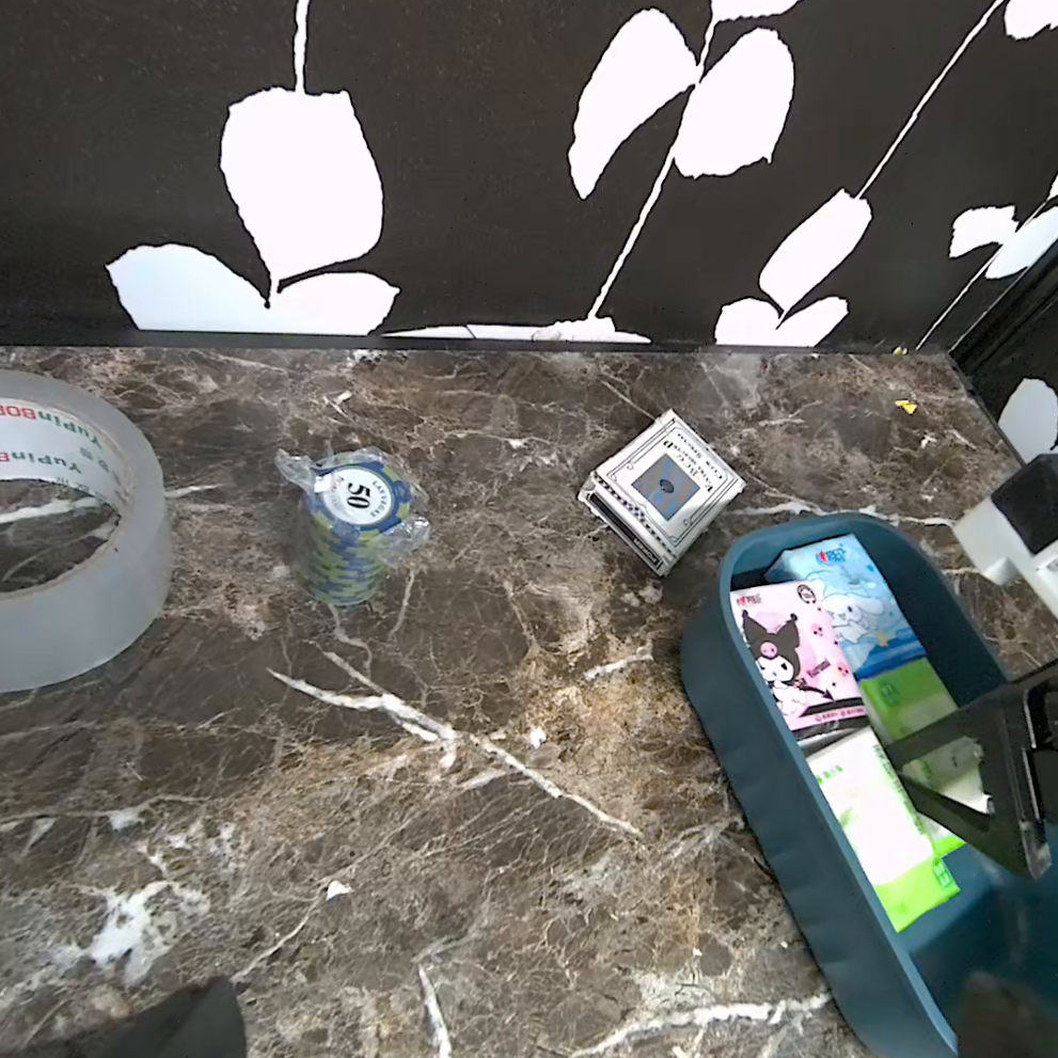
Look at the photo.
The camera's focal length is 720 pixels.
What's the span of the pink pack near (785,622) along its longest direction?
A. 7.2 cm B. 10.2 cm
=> A
